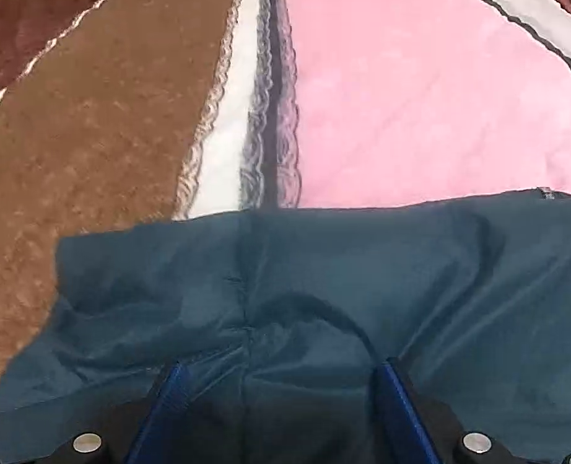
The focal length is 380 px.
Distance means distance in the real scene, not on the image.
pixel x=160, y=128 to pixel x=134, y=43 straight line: 8.1 inches
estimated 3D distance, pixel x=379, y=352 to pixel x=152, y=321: 3.2 inches
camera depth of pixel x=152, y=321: 5.1 inches
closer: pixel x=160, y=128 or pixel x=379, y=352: Pixel x=379, y=352
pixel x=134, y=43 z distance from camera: 14.4 inches
